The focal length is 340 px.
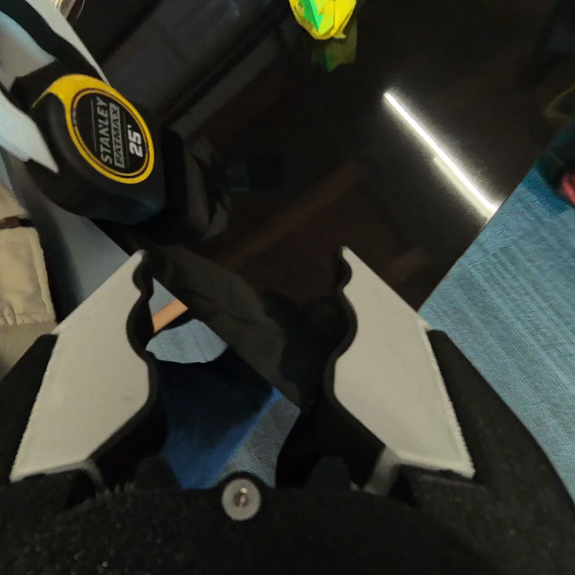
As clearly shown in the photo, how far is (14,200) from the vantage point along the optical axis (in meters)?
0.240

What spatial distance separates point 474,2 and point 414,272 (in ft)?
0.488

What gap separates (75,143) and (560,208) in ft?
3.321

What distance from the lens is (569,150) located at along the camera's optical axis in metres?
0.869

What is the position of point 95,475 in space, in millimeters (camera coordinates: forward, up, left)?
(59, -35, 36)

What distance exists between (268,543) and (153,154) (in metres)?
0.224

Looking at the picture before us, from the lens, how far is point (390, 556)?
0.048 m

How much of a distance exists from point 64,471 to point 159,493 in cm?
2.0

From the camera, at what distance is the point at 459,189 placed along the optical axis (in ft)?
0.610

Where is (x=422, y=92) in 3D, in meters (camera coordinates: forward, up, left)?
(0.197, 0.108, -0.072)

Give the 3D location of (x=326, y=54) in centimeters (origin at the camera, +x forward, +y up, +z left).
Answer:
(21.5, 14.7, -2.2)

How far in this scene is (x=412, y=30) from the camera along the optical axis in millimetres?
202

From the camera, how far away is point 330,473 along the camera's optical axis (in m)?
0.060

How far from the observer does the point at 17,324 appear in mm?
218

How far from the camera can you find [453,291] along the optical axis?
90.9cm

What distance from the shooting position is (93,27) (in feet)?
0.934

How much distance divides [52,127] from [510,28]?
0.242 m
